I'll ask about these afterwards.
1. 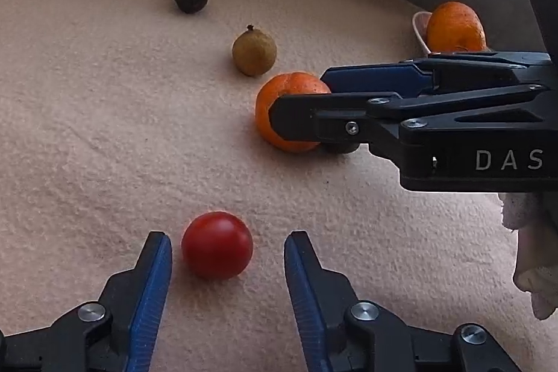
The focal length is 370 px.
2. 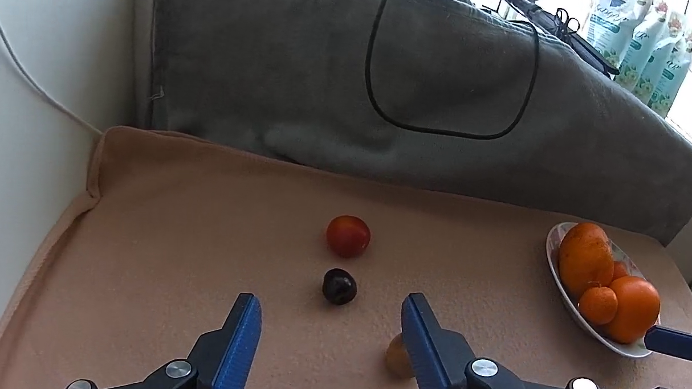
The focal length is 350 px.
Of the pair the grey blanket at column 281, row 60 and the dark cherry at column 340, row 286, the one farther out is the grey blanket.
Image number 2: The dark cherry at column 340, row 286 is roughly 2.3 cm across.
